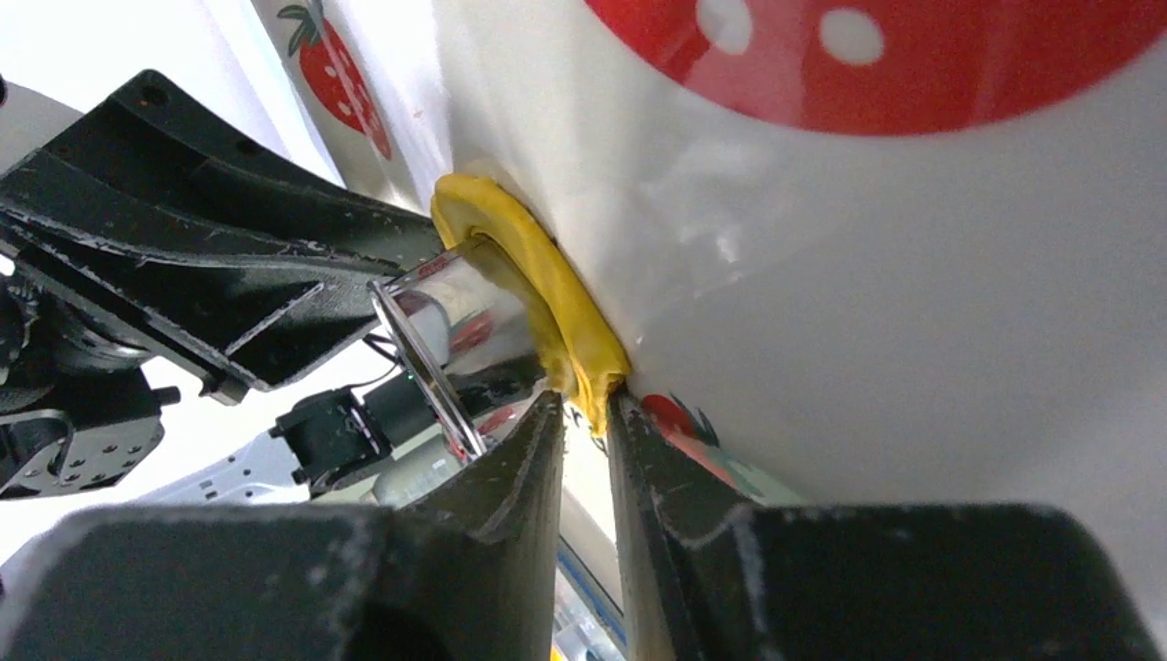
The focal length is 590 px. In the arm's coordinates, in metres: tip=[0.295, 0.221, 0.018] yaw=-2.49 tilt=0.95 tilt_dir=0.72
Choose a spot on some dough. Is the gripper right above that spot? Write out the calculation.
Dough: pixel (530, 269)
Going straight down, the gripper lands at: (590, 398)
Offset right in the picture ~ -0.026 m
Offset up in the picture ~ 0.025 m
Picture right, in the arm's axes = (cos(yaw), sin(yaw)) = (cos(-2.49), sin(-2.49)) = (-0.795, -0.606)
Picture up, in the arm's axes = (-sin(yaw), cos(yaw)) = (0.606, -0.795)
Move = offset right * picture right + offset up * picture up = -0.026 * (-0.795, -0.606) + 0.025 * (0.606, -0.795) = (0.036, -0.004) m
New position = tip + move = (0.295, 0.221) + (0.036, -0.004) = (0.331, 0.217) m
Length of the move = sqrt(0.036**2 + (-0.004)**2) = 0.036 m
Lined up (within 0.02 m)? 0.036 >= 0.02, so no
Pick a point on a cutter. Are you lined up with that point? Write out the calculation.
Cutter: pixel (427, 358)
Going straight down, the gripper lands at: (590, 398)
Offset right in the picture ~ -0.023 m
Offset up in the picture ~ 0.018 m
Picture right, in the arm's axes = (cos(yaw), sin(yaw)) = (cos(-2.49), sin(-2.49)) = (-0.795, -0.606)
Picture up, in the arm's axes = (-sin(yaw), cos(yaw)) = (0.606, -0.795)
Move = offset right * picture right + offset up * picture up = -0.023 * (-0.795, -0.606) + 0.018 * (0.606, -0.795) = (0.029, 0.000) m
New position = tip + move = (0.295, 0.221) + (0.029, 0.000) = (0.324, 0.221) m
Length of the move = sqrt(0.029**2 + 0.000**2) = 0.029 m
Lined up (within 0.02 m)? 0.029 >= 0.02, so no
